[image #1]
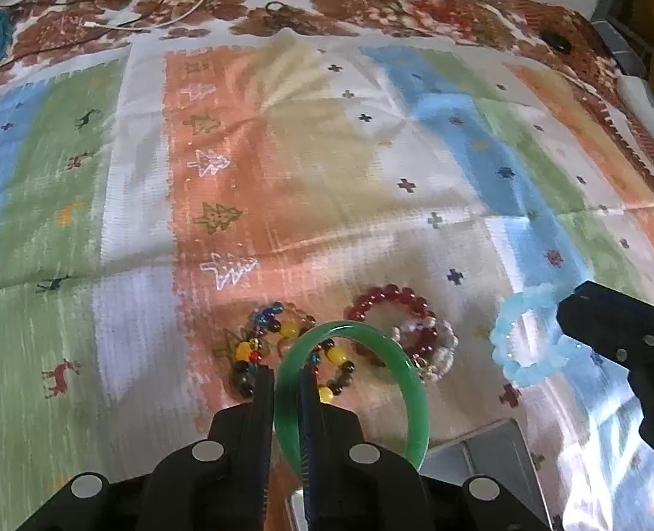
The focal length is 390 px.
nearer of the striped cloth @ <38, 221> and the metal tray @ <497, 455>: The metal tray
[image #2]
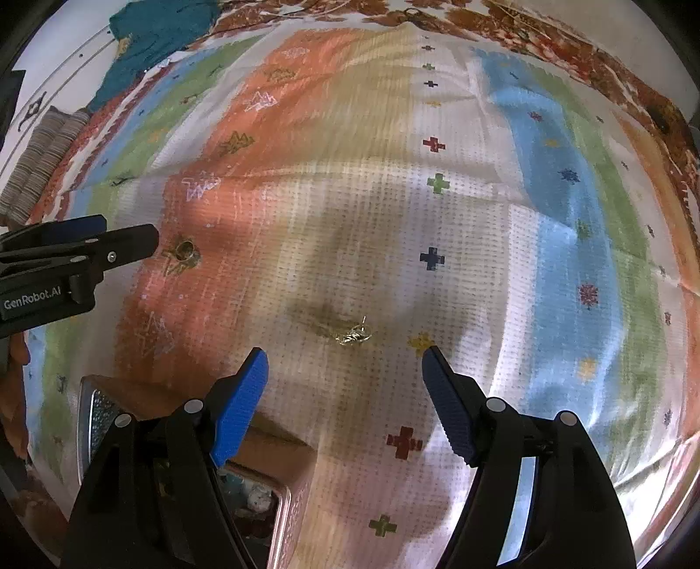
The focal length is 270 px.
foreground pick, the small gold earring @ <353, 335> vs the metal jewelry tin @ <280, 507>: The metal jewelry tin
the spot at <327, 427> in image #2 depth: 144 mm
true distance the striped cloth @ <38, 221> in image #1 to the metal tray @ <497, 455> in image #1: 416 mm
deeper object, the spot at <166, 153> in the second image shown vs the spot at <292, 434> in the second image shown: The spot at <166, 153> in the second image shown
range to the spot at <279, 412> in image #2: 149 mm
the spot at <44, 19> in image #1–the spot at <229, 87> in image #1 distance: 513 mm
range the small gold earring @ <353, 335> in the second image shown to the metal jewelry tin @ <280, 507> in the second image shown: 106 mm
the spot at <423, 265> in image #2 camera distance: 168 mm
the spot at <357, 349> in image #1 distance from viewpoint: 283 mm
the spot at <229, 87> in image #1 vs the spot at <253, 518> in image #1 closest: The spot at <253, 518> in image #1
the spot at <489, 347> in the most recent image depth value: 148 mm
